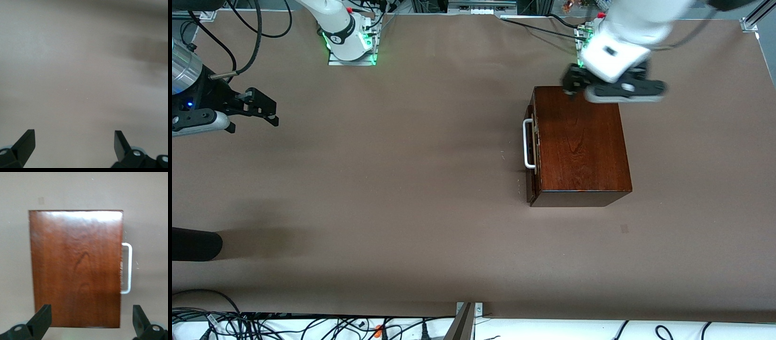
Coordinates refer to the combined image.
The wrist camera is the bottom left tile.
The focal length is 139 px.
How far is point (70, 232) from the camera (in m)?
0.378
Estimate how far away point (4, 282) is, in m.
0.625
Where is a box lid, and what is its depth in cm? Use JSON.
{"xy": [76, 268], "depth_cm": 39.1}
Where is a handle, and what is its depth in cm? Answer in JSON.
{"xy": [130, 268], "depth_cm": 59.6}
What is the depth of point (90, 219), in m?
0.372
